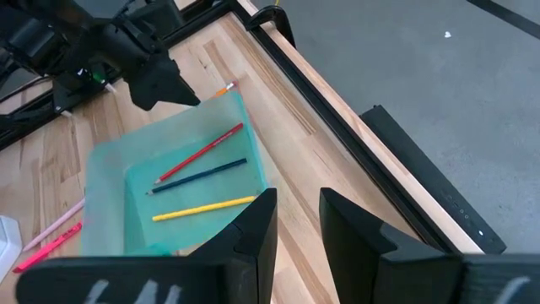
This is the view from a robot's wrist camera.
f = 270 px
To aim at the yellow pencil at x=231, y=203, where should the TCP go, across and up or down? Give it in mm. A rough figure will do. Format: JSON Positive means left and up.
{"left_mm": 75, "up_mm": -151}
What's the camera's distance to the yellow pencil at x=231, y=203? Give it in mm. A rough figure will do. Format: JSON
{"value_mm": 396}
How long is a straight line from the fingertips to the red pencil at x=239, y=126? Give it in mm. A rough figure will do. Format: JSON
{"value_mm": 364}
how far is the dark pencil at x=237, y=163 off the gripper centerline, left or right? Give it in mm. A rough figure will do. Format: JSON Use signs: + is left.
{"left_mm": 70}
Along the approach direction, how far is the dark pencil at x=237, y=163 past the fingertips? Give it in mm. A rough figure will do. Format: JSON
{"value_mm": 296}
